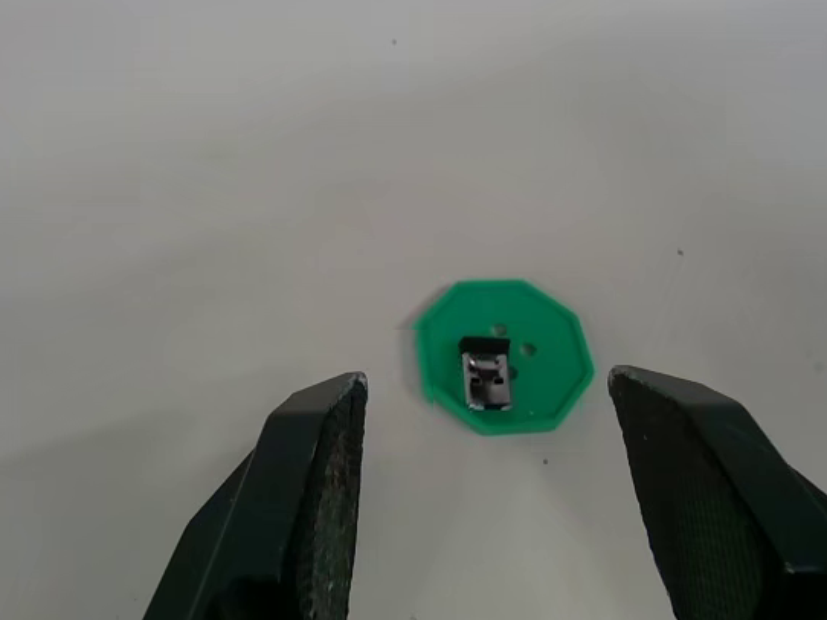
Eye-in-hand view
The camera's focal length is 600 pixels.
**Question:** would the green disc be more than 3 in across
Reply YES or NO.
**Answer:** NO

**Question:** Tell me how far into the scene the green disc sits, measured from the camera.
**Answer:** It's 6.4 in away.

